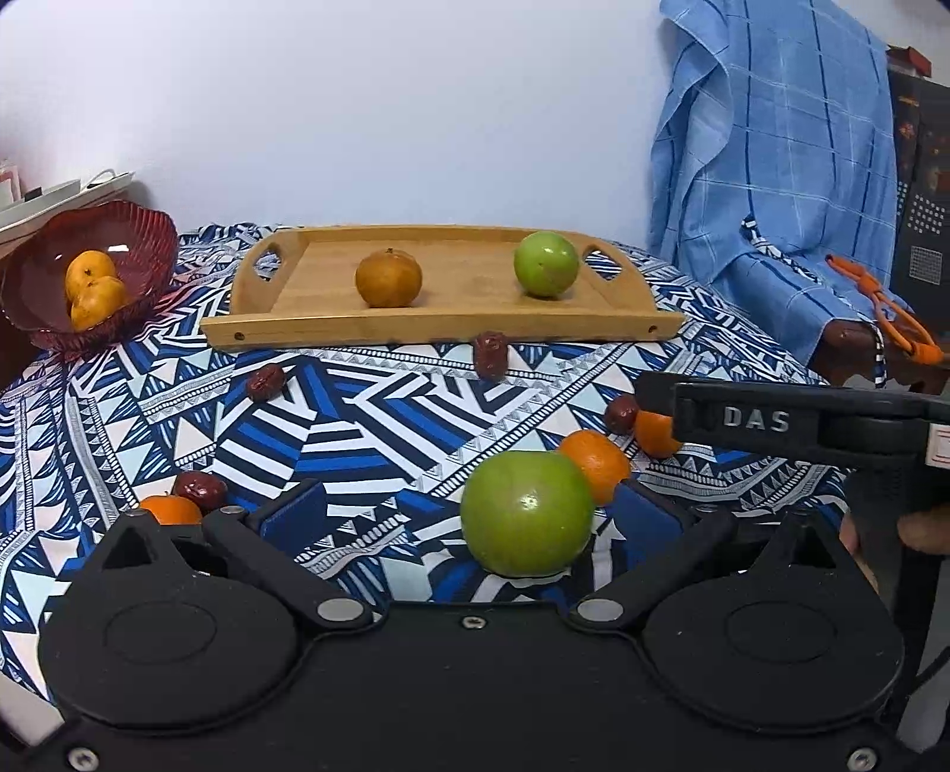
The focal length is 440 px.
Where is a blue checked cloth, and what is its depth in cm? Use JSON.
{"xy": [783, 178], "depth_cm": 61.1}
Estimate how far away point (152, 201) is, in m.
0.593
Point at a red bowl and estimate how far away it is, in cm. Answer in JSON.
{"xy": [139, 238], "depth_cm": 38.2}
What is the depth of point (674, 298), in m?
0.476
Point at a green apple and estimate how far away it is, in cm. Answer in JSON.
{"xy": [545, 263], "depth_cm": 35.9}
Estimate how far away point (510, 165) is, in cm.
69.3
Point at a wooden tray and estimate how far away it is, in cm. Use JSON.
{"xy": [333, 329], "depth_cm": 30.1}
